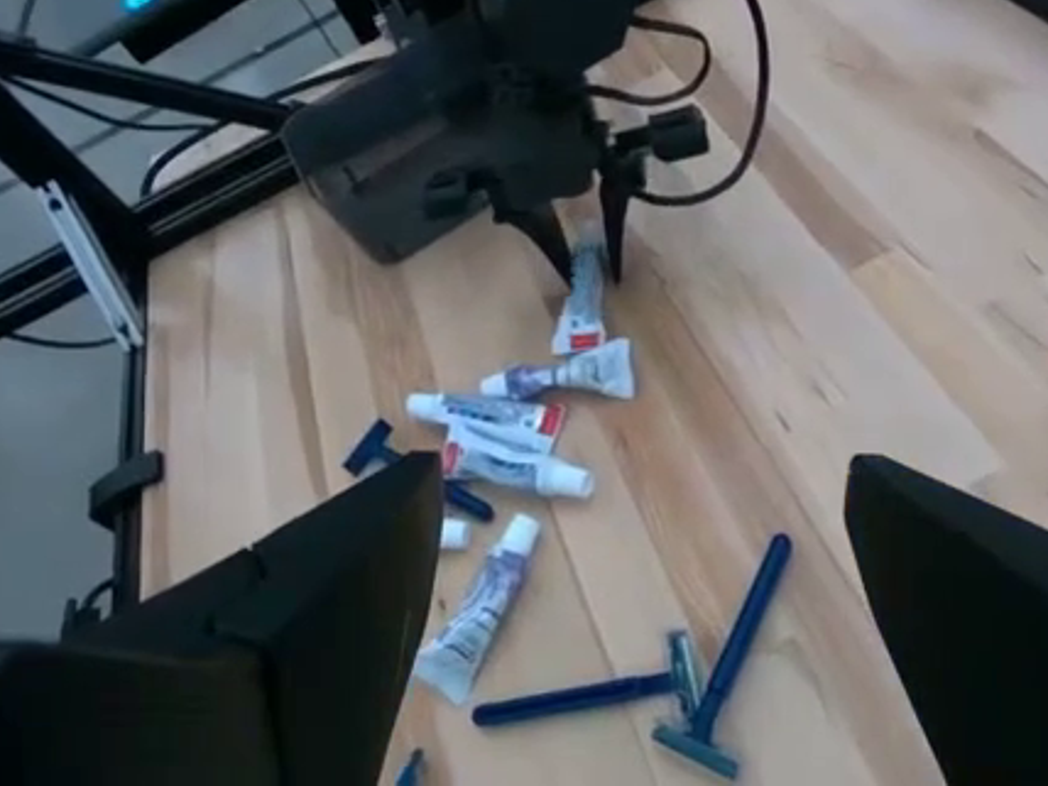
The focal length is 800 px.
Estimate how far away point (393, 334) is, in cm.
58.5
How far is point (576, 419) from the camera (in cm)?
48.8
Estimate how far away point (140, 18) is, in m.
0.94
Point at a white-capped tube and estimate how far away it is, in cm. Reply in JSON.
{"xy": [596, 370], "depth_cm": 48.1}
